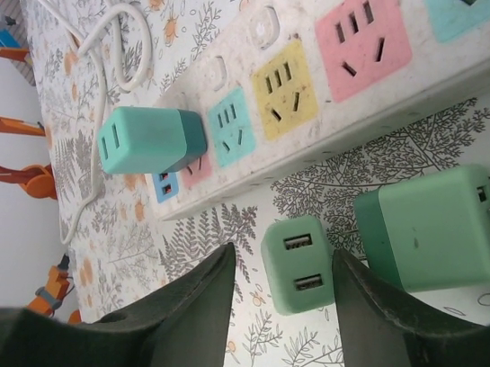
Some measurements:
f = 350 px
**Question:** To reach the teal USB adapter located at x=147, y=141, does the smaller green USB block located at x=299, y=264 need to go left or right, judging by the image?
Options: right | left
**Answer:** left

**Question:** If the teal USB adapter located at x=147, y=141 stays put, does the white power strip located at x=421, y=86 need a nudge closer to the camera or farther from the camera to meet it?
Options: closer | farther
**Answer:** farther

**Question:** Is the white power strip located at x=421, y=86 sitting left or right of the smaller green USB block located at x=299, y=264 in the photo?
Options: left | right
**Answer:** right

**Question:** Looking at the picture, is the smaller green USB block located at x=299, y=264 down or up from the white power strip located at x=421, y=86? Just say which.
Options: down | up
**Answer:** down

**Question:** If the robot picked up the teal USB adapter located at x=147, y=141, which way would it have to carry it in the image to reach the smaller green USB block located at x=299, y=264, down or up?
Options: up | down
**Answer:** down

